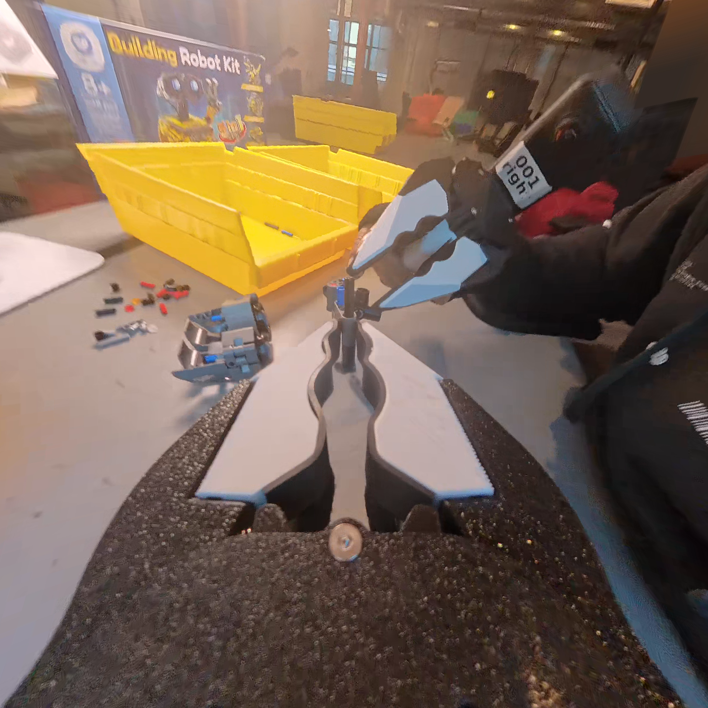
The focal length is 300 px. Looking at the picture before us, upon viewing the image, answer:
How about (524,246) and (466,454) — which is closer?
(466,454)

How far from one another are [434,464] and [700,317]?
229 mm

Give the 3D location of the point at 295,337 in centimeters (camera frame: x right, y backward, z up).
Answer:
(-6.1, -30.9, 1.7)

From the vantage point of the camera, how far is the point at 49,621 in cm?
13.6

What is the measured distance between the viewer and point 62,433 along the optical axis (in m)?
0.201

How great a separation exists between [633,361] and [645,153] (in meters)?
1.181

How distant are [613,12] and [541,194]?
6344 mm

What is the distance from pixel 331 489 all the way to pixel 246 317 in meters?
0.158

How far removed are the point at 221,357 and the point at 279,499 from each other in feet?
0.619

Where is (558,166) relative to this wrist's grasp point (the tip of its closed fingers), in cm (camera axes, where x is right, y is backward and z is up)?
(13.4, -4.3, 10.9)

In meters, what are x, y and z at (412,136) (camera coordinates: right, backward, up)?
(0.315, -1.612, 1.177)

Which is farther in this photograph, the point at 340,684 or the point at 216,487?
the point at 216,487

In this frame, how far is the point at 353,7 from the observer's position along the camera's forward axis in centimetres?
380.6

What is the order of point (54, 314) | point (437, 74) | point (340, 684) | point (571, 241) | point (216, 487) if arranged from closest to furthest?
point (340, 684), point (216, 487), point (54, 314), point (571, 241), point (437, 74)

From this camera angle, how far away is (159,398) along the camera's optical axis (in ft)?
0.760

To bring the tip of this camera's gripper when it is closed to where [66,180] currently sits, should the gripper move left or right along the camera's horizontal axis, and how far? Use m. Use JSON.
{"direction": "left", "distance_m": 1.533}

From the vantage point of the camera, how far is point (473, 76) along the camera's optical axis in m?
4.308

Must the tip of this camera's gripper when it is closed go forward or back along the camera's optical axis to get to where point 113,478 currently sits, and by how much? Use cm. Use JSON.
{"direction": "forward", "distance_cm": 3.2}

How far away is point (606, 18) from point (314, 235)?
6.239 m

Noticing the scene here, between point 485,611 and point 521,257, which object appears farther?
point 521,257

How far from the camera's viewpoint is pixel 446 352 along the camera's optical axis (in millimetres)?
324

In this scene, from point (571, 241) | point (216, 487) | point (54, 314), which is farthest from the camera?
point (571, 241)

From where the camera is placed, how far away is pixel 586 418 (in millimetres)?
273

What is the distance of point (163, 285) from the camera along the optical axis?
0.341 meters

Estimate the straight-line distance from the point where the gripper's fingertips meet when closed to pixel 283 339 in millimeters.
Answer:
169

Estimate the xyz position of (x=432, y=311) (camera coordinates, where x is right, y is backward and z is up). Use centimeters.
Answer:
(10.1, -38.4, 5.5)

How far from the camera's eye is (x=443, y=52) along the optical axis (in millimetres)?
4310
